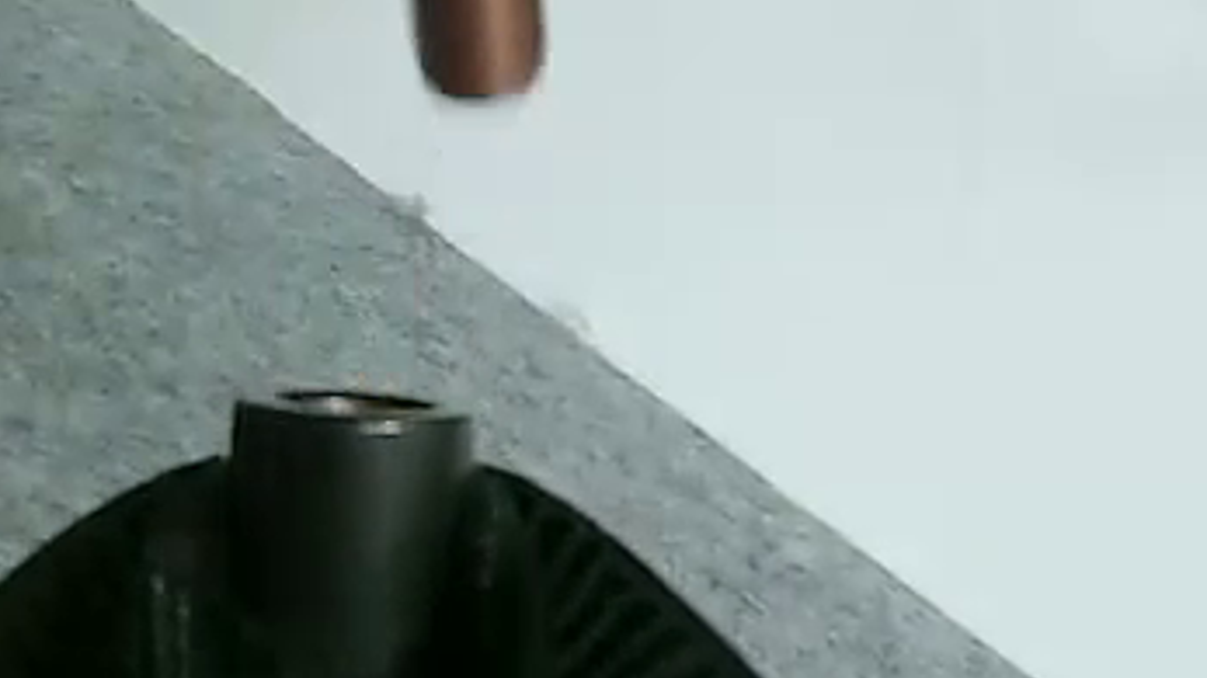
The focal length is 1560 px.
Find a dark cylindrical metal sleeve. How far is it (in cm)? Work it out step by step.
Pixel: (342, 485)
Opposite edges: (220, 645), (432, 659)
Size in the image = √((432 - 220)² + (659 - 645)²) = 212 px
True size ≈ 1.6 cm
Distance from the camera = focal length · true size / size in the image = 1560 · 1.6 / 212 = 11.8 cm
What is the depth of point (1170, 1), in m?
0.392
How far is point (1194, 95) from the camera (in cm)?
39.2
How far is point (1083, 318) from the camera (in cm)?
41.2
